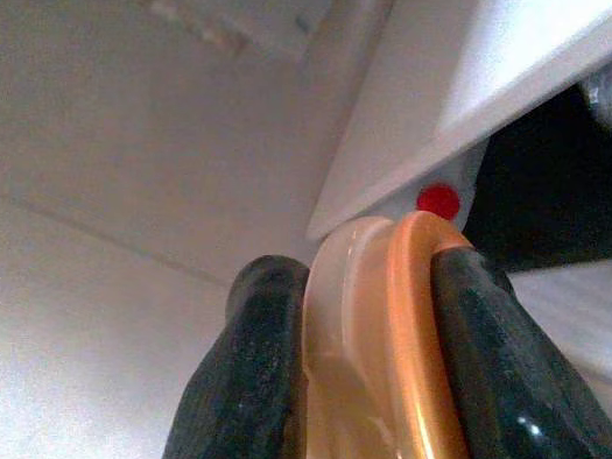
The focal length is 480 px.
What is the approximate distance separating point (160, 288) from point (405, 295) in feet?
1.90

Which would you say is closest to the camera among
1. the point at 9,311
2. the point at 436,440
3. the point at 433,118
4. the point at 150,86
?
the point at 436,440

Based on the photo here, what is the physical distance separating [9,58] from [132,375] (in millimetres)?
422

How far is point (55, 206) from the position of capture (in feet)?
1.97

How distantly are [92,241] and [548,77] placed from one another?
1.791ft

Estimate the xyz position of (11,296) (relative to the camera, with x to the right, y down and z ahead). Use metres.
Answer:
(-0.344, 0.079, 0.570)

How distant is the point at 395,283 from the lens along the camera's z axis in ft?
0.24

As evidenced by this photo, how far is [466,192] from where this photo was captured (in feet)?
1.57

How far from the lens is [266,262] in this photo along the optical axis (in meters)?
0.10

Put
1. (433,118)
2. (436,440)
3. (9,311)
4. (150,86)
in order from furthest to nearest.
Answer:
1. (150,86)
2. (9,311)
3. (433,118)
4. (436,440)

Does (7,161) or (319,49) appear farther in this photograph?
(319,49)

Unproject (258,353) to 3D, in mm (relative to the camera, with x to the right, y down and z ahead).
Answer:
(-6, 17, 64)

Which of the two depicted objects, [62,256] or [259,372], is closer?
[259,372]

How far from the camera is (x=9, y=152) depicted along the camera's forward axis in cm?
59.8

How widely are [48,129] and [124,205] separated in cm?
13.0

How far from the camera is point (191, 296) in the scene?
62.0cm

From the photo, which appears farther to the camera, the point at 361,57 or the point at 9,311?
the point at 361,57

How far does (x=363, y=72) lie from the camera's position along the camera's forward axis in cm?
72.1

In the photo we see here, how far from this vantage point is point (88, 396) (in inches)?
22.48

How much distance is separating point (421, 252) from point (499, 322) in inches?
0.92

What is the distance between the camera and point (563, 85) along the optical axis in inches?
8.64

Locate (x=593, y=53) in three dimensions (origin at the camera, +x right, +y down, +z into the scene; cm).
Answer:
(12.3, -7.5, 19.8)

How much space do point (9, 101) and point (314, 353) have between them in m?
0.67
